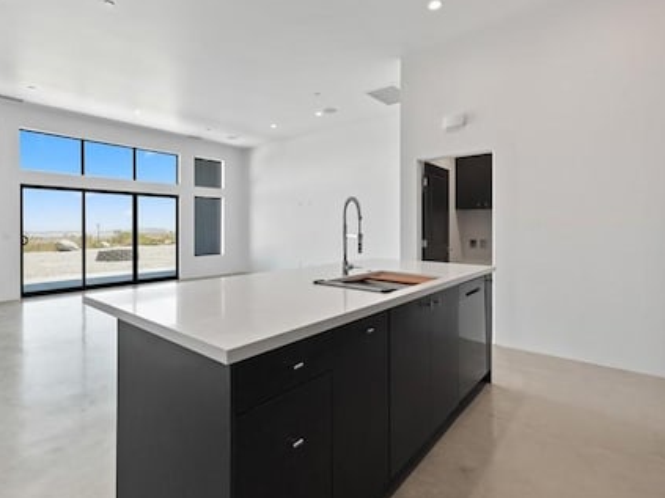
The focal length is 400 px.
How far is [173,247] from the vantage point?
8.56m

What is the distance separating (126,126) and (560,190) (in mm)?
7369

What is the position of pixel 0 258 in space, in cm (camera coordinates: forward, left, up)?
(593, 538, -15)

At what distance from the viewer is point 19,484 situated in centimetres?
180

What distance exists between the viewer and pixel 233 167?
9661 millimetres

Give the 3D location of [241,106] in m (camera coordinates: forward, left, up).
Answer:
(6.54, 1.57, 2.43)

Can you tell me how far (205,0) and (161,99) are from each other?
3.03 metres

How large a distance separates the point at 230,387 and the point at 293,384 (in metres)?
0.27

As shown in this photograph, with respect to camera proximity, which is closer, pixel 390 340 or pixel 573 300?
pixel 390 340

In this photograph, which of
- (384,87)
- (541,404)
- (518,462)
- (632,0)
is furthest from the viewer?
(384,87)

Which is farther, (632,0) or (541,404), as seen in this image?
(632,0)

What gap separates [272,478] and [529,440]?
6.03 feet

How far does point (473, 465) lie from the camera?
2.15m

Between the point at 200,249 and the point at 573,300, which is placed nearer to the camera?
the point at 573,300

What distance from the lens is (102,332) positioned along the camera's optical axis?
14.4 feet

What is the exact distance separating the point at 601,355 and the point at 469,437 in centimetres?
202

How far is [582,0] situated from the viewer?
12.1 feet

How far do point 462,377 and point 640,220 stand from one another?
2171 millimetres

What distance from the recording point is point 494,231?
13.9ft

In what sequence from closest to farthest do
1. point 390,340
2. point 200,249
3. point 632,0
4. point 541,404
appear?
point 390,340
point 541,404
point 632,0
point 200,249

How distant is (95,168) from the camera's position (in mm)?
7111

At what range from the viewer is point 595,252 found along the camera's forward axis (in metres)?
3.73

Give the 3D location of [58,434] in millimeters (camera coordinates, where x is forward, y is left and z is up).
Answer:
(2247, 1637, -1103)
